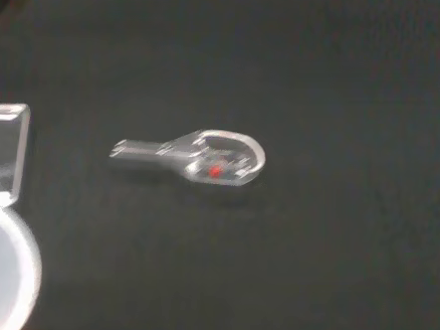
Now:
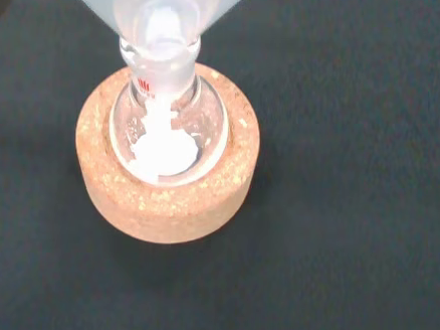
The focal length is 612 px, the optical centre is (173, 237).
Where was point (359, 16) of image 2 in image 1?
[166, 255]
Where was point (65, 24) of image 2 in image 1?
out of view
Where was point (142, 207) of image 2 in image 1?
out of view
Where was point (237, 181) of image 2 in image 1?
out of view
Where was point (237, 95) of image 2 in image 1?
out of view
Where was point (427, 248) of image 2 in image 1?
out of view
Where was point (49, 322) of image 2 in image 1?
out of view
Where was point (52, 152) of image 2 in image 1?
out of view
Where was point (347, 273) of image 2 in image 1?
out of view
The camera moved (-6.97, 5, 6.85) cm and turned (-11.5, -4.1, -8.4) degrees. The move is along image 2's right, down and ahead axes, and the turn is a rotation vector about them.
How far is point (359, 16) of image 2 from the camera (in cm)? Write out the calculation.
In image 1: (166, 255)
Lens distortion: small
Without the rotation = (166, 255) rotated by (11.5, 4.1, 8.4) degrees = (217, 133)
Disparity in x = 217 - 359 = -142 px
Pixels from centre = 217 - 173 = 44 px
Depth = (focal length * move right - pixels from centre * move ahead) / disparity = (612 * (-6.97) - 44 * 6.85) / (-142) = (-4265.64 - 301.4) / (-142) = -4567.04 / (-142) = 32.2 cm
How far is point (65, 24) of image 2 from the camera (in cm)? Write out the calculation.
In image 1: out of view, so can't triangulate
Depth ≈ 31.9 cm
